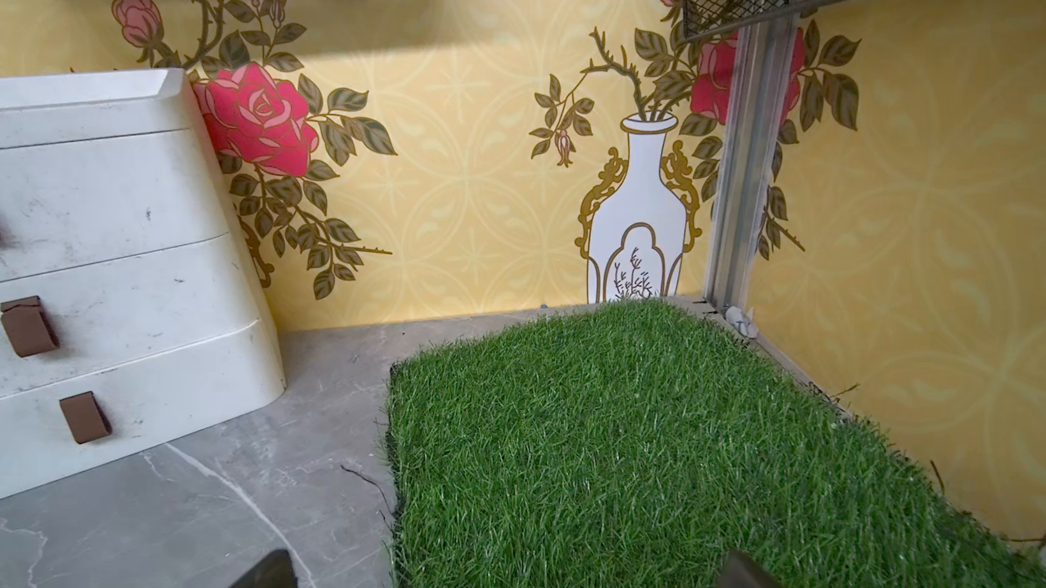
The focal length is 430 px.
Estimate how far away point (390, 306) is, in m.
0.564
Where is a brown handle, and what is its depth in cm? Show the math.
Pixel: (80, 409)
Edge pixels: (76, 396), (95, 439)
Size in the image = sqrt((95 - 76)**2 + (439 - 396)**2) = 47 px
Real size ~ 3.6 cm
Depth = focal length * real size / size in the image = 430 * 3.6 / 47 = 32.9 cm
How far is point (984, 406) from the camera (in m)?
0.294
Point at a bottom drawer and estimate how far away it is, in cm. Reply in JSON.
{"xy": [225, 366], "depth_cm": 39.6}
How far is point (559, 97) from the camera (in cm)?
48.2
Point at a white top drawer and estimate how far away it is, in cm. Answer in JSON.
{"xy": [85, 202], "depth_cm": 31.1}
